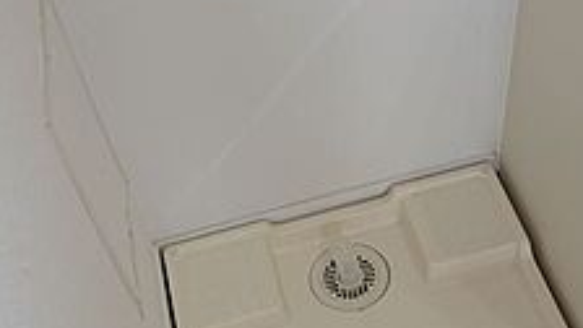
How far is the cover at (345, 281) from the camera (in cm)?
151.2
